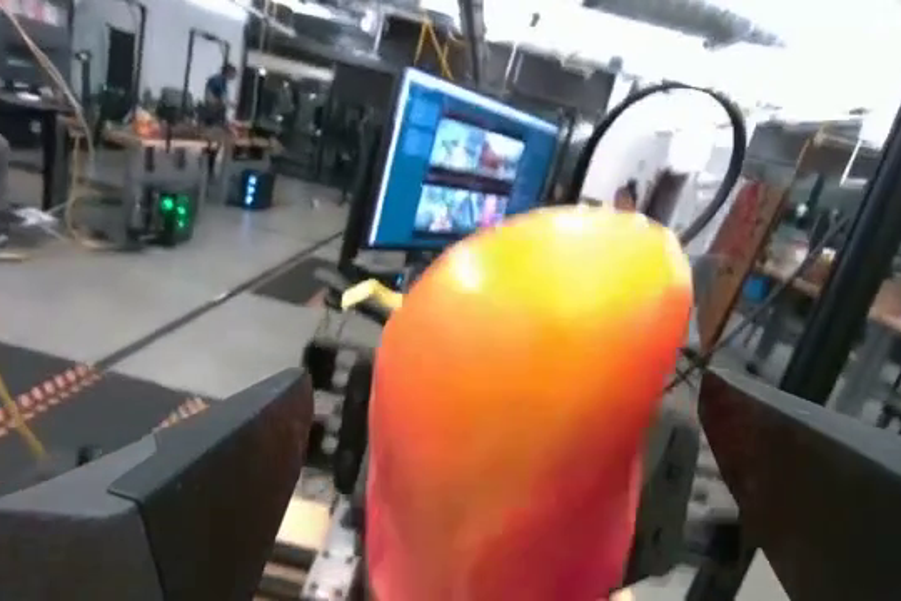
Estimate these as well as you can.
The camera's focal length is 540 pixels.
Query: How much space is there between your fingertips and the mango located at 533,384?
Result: Approx. 15 millimetres.
